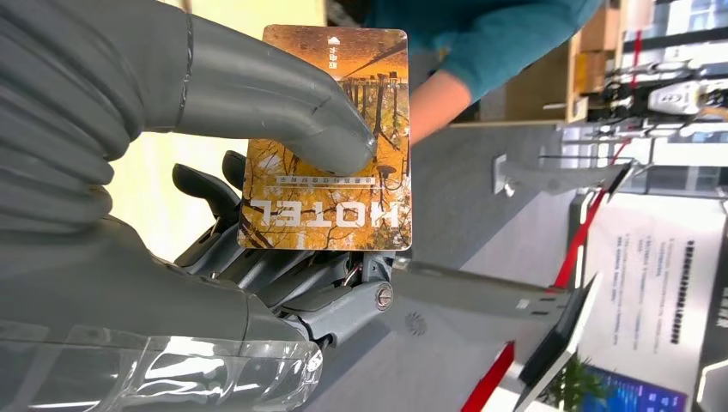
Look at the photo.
1. what is distance of point x=530, y=102 to the camera
2.31 meters
2. Has the room key at x=330, y=202 got more than 0.17 meters of space between it and the camera?
nope
3. Point x=607, y=243 and point x=504, y=177: which is further from the camera?
point x=607, y=243
4. If I'm looking through this camera, how far away is point x=496, y=184?
3.53 meters
